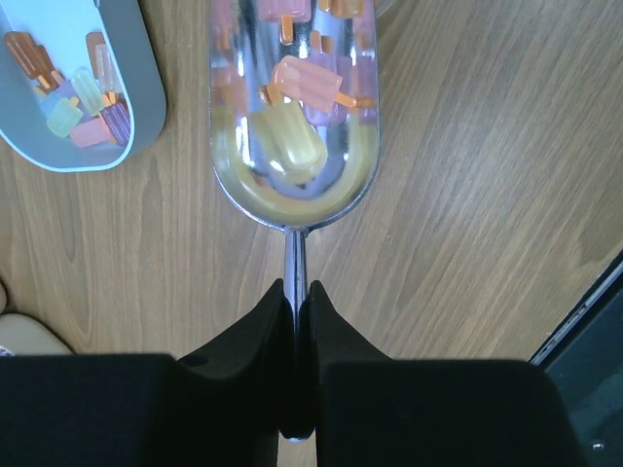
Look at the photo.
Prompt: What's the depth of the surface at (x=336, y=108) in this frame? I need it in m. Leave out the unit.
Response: 0.128

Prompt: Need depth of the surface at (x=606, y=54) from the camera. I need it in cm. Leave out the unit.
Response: 18.9

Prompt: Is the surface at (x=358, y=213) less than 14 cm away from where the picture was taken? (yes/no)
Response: no

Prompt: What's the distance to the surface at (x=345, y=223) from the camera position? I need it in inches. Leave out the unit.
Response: 10.5

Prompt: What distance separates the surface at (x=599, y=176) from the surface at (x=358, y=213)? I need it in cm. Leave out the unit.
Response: 14.2

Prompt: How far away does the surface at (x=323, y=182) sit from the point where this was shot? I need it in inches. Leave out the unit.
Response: 5.2

